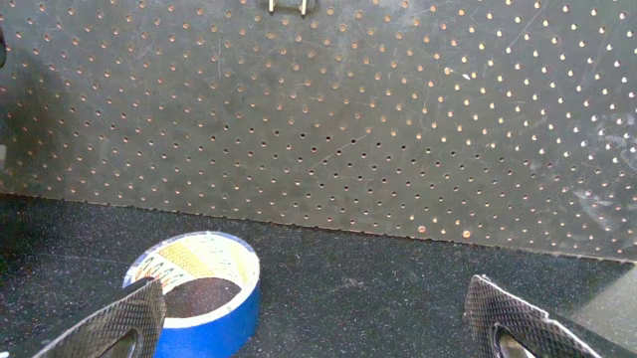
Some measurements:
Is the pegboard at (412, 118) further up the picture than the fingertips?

Yes.

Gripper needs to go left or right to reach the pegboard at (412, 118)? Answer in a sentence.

Relative to the end effector, the pegboard falls on the right.

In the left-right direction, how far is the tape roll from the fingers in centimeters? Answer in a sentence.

Measured left/right from the fingertips, the tape roll sits 10 centimetres left.

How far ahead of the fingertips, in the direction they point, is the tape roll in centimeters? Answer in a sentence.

Along the tool axis, the tape roll sits beyond the tool tip by 13 centimetres.

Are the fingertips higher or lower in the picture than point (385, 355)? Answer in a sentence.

In the picture, the fingertips appear higher than point (385, 355).

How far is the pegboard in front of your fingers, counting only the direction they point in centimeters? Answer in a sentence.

Counting only the direction the gripper points, the pegboard is ahead of the jaw tips by 25 centimetres.

